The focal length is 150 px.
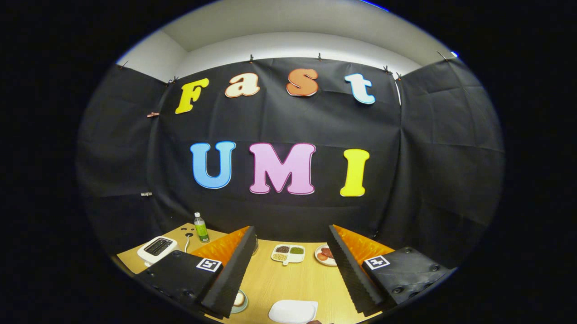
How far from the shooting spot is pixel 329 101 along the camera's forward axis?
2.632 ft

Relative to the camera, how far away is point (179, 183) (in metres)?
0.859

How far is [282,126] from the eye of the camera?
0.816 meters

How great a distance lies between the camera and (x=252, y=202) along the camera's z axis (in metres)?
0.819

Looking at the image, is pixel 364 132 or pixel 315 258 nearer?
pixel 315 258

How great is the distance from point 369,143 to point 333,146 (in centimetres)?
23.5

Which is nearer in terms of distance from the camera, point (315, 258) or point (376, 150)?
point (315, 258)

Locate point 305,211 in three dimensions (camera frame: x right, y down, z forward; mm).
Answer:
(97, 320, 799)

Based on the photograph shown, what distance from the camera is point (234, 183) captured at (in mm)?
829

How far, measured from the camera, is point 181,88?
876 millimetres

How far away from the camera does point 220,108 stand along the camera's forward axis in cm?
84.5

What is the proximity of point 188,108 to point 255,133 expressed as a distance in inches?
24.64

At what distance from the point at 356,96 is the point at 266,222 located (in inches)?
41.49

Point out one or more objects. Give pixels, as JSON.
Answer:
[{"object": "worktop", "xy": [271, 281]}]

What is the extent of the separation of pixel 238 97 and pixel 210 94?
0.242 m

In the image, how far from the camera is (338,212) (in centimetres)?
78.9

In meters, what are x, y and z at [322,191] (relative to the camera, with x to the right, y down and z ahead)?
(0.186, 0.189, 0.797)
